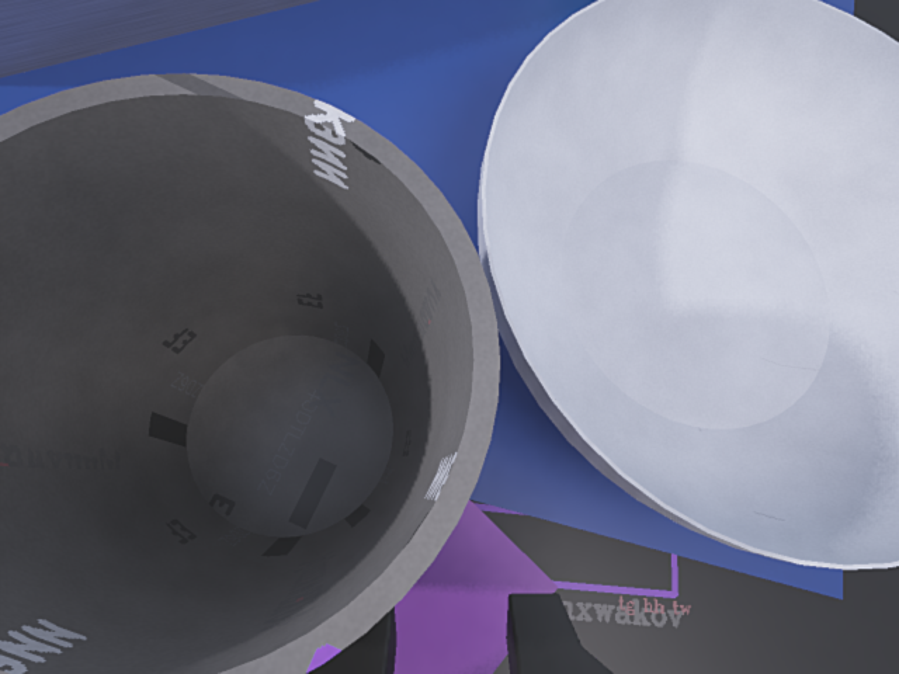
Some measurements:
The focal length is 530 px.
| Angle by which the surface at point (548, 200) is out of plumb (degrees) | 61 degrees |
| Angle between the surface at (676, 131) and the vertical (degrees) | 62 degrees |
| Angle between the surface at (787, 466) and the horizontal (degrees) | 34 degrees |
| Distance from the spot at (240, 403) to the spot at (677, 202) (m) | 0.18 metres |
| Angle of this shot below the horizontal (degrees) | 72 degrees |
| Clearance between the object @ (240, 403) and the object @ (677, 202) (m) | 0.02 metres |
